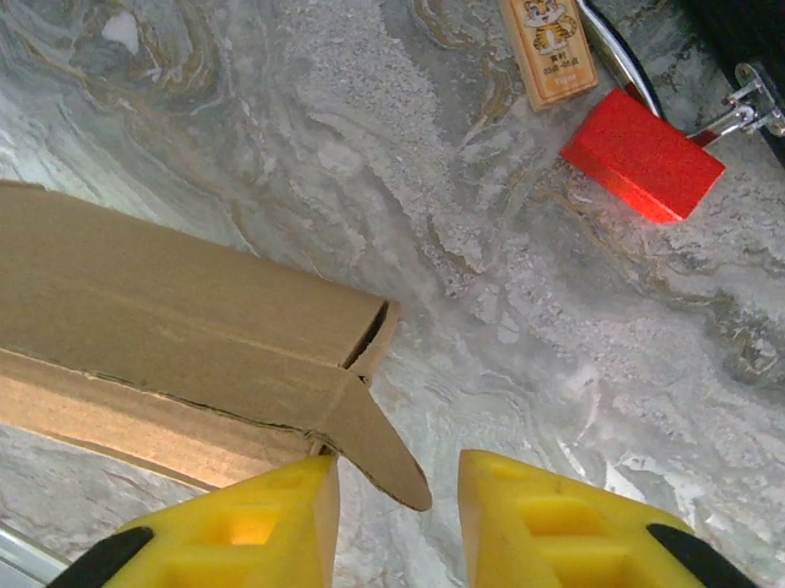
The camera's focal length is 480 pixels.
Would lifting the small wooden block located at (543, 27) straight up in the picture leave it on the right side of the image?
yes
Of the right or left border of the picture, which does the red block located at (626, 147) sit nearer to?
right
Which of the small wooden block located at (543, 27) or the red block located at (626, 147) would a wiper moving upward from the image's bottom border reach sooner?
the red block
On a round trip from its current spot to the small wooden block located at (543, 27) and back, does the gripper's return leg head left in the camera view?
yes
